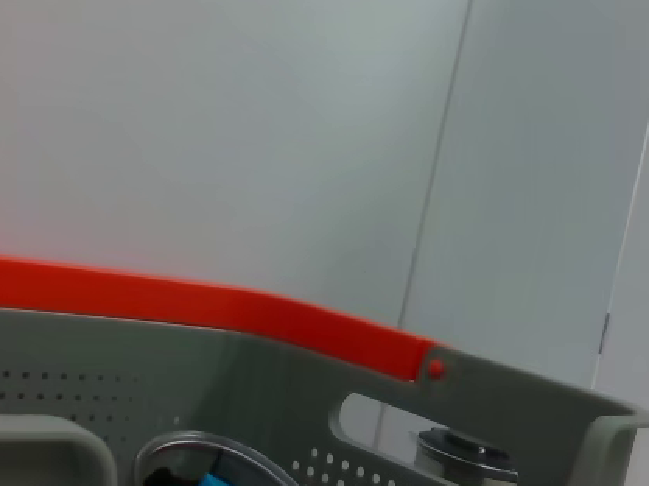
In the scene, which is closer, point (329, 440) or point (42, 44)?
point (42, 44)

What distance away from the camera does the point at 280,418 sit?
52.6 centimetres

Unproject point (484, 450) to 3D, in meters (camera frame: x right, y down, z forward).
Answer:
(0.103, 0.134, 0.620)

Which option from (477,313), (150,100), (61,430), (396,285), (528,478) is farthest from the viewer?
(477,313)

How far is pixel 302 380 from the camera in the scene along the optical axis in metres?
0.523

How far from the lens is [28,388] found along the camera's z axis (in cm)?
45.5

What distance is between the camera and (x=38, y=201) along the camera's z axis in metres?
0.457

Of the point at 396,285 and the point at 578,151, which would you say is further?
the point at 578,151

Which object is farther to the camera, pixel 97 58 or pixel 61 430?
pixel 97 58

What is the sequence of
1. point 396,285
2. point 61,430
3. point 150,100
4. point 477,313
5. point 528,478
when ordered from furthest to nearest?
point 477,313 > point 396,285 > point 150,100 > point 528,478 > point 61,430

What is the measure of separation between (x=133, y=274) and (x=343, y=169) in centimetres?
18.5

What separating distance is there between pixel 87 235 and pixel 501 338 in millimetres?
446

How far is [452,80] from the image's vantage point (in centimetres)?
69.4

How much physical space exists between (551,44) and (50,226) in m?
0.492

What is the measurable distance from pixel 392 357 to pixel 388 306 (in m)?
0.193

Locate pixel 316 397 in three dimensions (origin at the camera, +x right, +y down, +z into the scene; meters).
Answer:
(-0.004, 0.084, 0.516)

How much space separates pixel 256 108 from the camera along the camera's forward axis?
0.552m

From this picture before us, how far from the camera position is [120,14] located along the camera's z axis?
472 millimetres

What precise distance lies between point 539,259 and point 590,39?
20.2 centimetres

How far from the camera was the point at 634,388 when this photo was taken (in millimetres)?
978

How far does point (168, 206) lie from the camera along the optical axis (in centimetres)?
51.7

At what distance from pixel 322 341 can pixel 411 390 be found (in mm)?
62

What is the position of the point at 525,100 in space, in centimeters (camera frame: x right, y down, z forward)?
(16.5, -11.7, 77.9)
